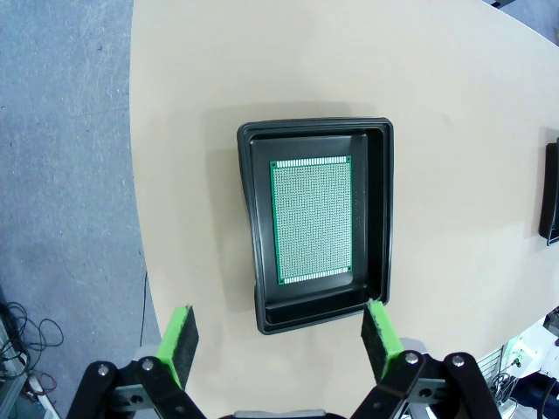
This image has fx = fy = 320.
**Question:** What depth does the camera see point (x=160, y=202) at? Round it.
**Answer:** approximately 26 cm

**Question:** Relative to the camera, is point (x=458, y=277) nearer than point (x=116, y=123)? Write 1 for yes and 0 for no.
**Answer:** 1

**Question:** Determine the distance from point (x=316, y=345) to point (x=116, y=123). Round it.
**Answer:** approximately 103 cm

**Question:** Looking at this photo, what's the depth of point (x=465, y=360)? Round it.
**Answer:** approximately 9 cm

**Question:** For the log: distance between point (x=421, y=105) and point (x=465, y=360)? Round it.
**Answer:** approximately 29 cm

